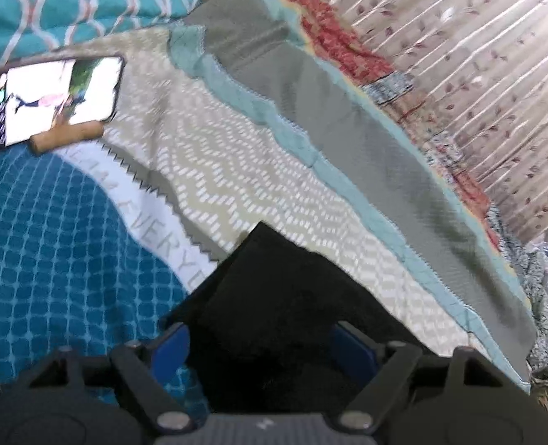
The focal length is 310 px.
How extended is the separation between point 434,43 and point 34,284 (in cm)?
143.5

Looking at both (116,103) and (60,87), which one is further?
(116,103)

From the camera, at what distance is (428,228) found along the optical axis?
25.80 inches

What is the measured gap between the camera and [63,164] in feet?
0.668

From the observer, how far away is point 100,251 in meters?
0.172

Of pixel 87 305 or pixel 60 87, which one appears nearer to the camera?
pixel 87 305

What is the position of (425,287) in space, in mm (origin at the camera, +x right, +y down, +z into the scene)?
(270, 110, 492)

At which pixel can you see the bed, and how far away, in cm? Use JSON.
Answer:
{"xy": [298, 187], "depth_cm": 40.6}

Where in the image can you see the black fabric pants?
(278,303)

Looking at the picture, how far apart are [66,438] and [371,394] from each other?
7.1 centimetres

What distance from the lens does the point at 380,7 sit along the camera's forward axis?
102.0 centimetres

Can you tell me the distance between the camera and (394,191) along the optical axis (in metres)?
0.640

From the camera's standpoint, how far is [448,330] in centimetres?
45.3

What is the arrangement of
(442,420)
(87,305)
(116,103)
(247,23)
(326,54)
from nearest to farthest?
(442,420)
(87,305)
(116,103)
(247,23)
(326,54)

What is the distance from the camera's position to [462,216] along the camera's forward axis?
0.679 metres

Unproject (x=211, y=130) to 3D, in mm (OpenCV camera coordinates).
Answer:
(-77, -117, 374)

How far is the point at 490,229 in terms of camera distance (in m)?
0.850

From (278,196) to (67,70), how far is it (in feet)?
0.858

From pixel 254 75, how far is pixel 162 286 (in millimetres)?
497
